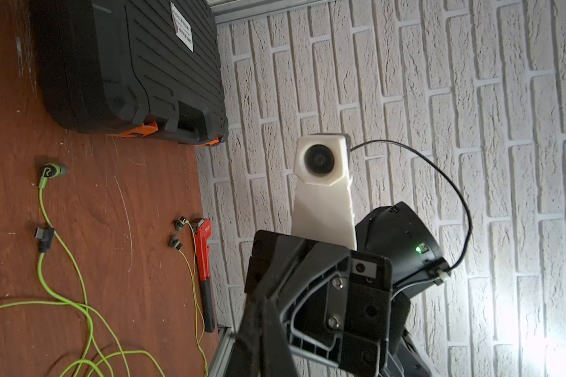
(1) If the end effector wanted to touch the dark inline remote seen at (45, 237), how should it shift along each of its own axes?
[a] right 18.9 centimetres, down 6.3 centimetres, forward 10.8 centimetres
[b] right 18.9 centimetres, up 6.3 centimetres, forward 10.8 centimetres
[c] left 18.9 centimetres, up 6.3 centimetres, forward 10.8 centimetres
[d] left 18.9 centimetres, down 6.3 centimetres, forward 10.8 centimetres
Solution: d
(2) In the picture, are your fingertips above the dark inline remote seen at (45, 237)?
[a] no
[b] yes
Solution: a
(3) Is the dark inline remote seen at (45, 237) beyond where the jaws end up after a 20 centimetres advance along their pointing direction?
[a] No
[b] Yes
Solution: a
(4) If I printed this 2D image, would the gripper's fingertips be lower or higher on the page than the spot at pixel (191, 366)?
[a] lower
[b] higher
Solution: b
